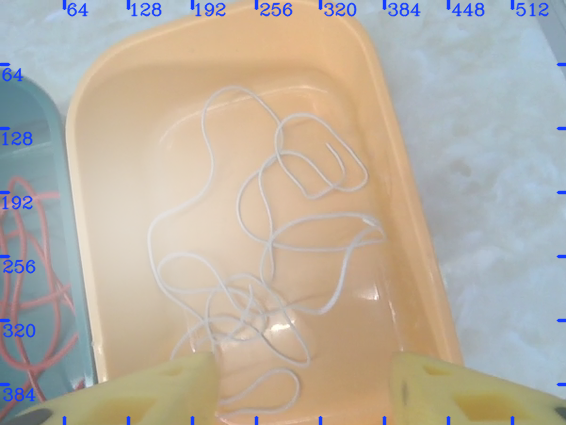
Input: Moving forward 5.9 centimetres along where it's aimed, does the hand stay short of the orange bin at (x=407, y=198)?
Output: Yes.
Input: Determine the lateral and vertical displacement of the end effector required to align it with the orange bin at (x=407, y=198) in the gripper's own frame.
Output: Right: 4.7 centimetres, up: 1.4 centimetres.
